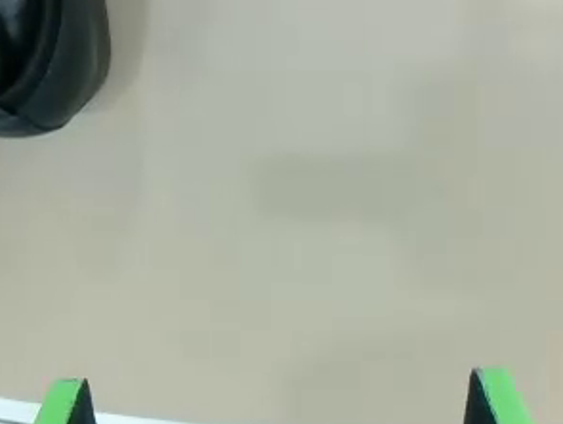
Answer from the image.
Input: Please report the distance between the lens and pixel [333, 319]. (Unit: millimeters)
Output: 363 mm
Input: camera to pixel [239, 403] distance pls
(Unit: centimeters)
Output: 38.2 cm
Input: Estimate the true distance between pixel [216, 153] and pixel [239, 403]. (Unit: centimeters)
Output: 14.5 cm
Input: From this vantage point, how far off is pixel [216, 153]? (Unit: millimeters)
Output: 336 mm
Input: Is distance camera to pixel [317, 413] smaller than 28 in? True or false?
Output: true
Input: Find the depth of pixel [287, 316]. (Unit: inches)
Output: 14.3 in
